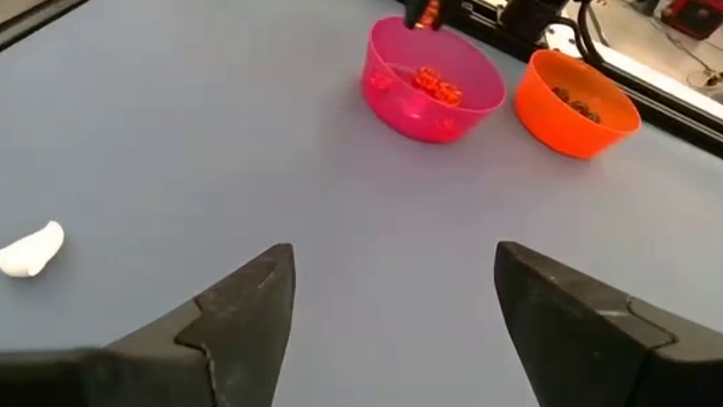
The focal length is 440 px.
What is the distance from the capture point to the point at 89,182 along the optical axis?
0.22 meters

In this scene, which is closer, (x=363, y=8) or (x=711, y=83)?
(x=363, y=8)

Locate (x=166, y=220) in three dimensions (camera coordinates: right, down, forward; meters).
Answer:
(-0.100, 0.009, 0.220)

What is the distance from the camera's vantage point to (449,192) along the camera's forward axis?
0.32 meters

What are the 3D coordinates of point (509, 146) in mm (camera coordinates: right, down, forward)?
(130, -50, 386)

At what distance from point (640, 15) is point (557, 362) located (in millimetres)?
5053

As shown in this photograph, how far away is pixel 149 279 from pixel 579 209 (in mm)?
326

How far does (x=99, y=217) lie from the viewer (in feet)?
0.68

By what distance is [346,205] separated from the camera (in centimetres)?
27.2

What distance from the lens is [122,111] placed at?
25.2 cm

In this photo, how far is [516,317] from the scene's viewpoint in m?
0.10

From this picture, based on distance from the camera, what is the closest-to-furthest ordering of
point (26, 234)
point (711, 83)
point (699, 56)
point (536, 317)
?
point (536, 317)
point (26, 234)
point (711, 83)
point (699, 56)

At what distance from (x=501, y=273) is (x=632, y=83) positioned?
22.59 inches

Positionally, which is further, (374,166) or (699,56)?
(699,56)

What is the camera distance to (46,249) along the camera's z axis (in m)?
0.18

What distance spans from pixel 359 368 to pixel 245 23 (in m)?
0.29

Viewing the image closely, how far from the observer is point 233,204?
0.791 feet

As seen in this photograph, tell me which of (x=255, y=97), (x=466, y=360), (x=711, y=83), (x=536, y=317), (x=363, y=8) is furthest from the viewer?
(x=711, y=83)

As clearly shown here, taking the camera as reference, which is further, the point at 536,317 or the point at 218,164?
the point at 218,164

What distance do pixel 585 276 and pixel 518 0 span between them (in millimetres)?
486

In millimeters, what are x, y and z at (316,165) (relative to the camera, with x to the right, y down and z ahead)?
(-30, -25, 283)

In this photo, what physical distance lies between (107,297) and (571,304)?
0.19 m

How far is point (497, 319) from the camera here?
261 mm
